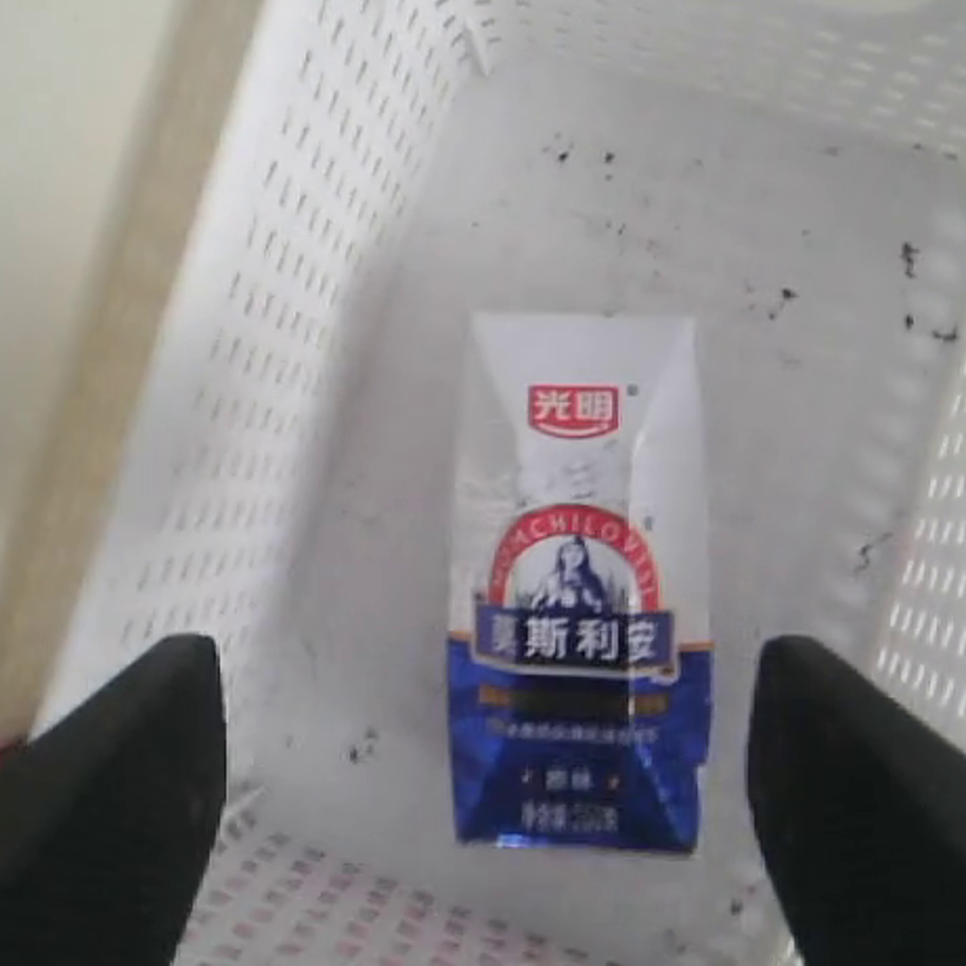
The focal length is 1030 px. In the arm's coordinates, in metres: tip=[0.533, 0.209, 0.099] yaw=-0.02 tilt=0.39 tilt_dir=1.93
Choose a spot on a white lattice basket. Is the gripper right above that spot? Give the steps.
White lattice basket: at (910, 147)
Where the gripper would land: (544, 608)
Error right in the image ≈ 0.075 m
Error up in the image ≈ 0.096 m
Image right, in the arm's axes = (cos(yaw), sin(yaw)) = (cos(-0.02), sin(-0.02)) = (1.000, -0.020)
Image up, in the arm's axes = (-sin(yaw), cos(yaw)) = (0.020, 1.000)
Move = error right × image right + error up × image up = 0.075 × (1.000, -0.020) + 0.096 × (0.020, 1.000) = (0.077, 0.095) m
Goal = tip + move = (0.533, 0.209) + (0.077, 0.095) = (0.610, 0.304) m
Distance to move = √(0.077² + 0.095²) = 0.122 m
Lined up (within 0.02 m)? 0.122 ≥ 0.02, so no
